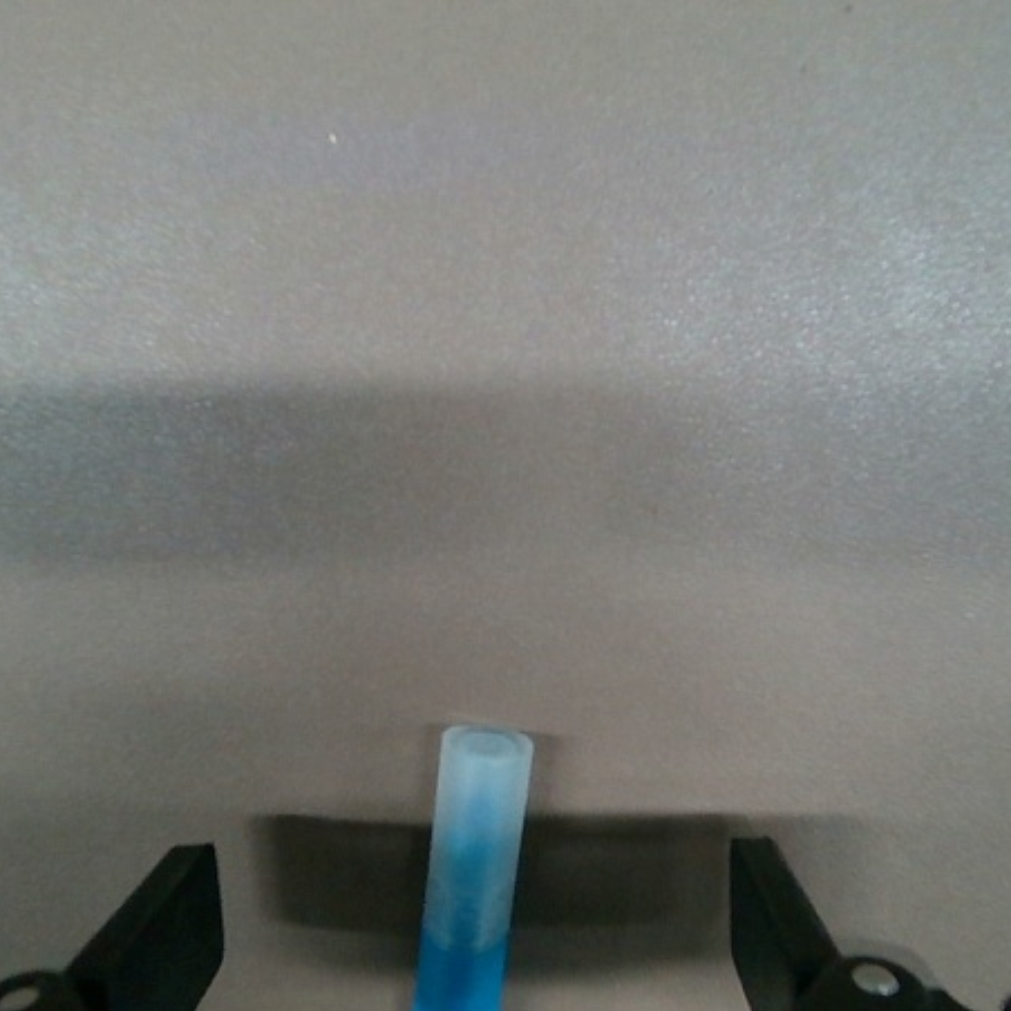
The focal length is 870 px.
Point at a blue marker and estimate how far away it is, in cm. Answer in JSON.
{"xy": [486, 761], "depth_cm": 14.4}
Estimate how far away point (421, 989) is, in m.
0.15
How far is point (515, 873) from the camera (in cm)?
15.2
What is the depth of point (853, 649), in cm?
14.4
